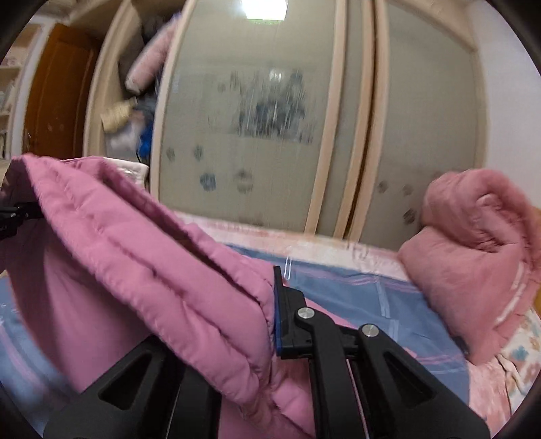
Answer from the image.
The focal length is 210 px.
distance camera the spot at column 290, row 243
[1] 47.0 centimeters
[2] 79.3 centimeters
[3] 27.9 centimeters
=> 2
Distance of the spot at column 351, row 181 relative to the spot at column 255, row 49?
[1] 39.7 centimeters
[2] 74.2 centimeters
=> 2
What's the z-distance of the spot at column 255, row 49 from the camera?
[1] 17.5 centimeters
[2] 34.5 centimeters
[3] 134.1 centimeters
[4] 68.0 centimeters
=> 4
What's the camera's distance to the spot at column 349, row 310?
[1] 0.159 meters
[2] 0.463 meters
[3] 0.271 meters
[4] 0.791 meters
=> 2
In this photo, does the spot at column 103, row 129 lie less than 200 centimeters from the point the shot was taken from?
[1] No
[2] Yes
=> 2
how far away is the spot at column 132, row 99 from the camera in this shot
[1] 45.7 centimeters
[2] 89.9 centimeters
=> 2
